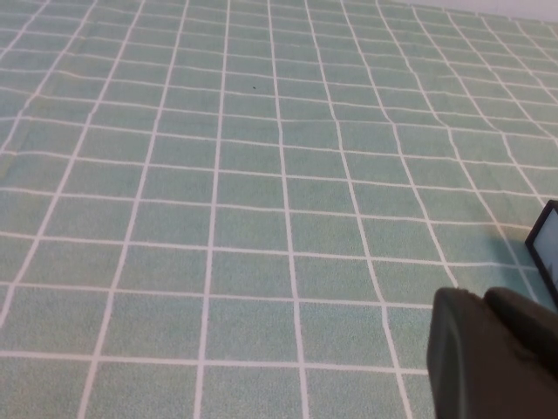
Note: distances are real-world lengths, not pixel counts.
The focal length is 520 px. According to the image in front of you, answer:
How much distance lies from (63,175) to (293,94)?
21.8cm

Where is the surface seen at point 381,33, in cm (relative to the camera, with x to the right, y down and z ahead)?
(12.3, -21.4, 61.9)

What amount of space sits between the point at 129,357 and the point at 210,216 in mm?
112

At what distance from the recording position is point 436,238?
343mm

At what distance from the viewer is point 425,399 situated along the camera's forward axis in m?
0.25

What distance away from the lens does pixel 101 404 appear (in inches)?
9.07

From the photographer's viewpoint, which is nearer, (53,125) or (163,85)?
(53,125)

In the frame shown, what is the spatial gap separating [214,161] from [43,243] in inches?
5.18

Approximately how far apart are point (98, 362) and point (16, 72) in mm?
308

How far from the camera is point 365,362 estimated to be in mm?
263

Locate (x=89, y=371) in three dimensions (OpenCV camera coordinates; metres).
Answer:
(-0.085, 0.070, 0.242)

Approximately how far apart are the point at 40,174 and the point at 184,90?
0.16 m

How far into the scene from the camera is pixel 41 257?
0.29 m

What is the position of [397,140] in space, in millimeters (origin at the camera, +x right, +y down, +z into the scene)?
(100, -63, 436)

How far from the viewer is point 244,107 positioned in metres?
0.45

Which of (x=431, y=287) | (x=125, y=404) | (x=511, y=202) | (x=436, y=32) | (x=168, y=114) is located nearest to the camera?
(x=125, y=404)

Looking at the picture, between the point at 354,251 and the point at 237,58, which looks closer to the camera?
the point at 354,251

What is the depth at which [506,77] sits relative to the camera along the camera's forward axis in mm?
562

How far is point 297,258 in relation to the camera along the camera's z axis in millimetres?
314

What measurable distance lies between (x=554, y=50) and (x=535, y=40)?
28mm

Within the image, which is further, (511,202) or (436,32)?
(436,32)

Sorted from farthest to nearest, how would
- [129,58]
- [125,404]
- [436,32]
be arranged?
[436,32], [129,58], [125,404]

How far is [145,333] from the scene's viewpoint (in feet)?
0.86
